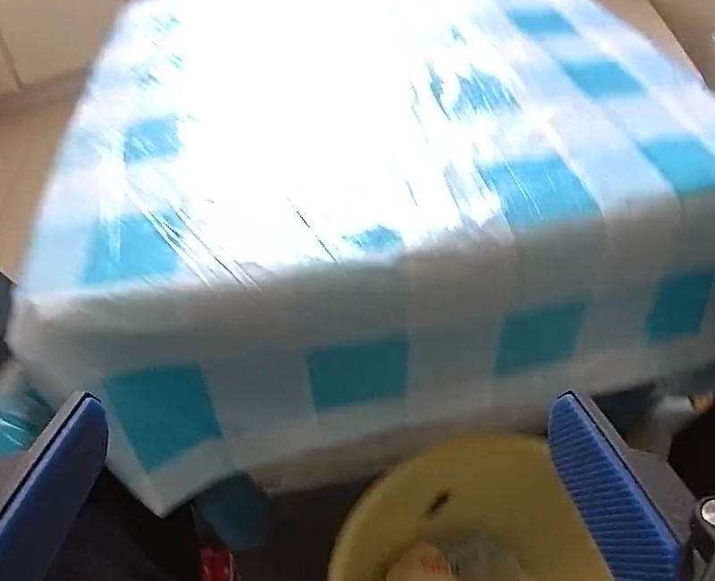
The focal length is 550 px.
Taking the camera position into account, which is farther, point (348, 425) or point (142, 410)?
point (348, 425)

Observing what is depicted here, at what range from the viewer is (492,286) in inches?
10.92

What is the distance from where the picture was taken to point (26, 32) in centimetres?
110.9

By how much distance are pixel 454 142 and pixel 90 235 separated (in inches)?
8.71

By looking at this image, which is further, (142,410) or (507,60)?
(507,60)

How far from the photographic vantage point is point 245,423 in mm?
309

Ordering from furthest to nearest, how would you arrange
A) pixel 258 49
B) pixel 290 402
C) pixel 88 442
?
1. pixel 258 49
2. pixel 290 402
3. pixel 88 442

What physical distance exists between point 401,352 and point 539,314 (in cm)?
8.1

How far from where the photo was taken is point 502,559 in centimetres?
50.4

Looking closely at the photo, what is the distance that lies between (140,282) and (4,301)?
0.754 meters

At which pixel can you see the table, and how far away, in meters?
(401, 163), 0.311 meters

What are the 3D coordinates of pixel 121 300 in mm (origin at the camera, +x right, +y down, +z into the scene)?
(-114, 6, 252)

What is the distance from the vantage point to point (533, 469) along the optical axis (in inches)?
15.53

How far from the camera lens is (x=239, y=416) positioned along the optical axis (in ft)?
1.003

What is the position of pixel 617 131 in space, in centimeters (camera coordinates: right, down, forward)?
(17.1, -9.9, 31.9)

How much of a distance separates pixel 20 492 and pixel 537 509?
0.454m

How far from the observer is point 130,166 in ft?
1.072

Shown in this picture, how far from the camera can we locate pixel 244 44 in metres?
0.439
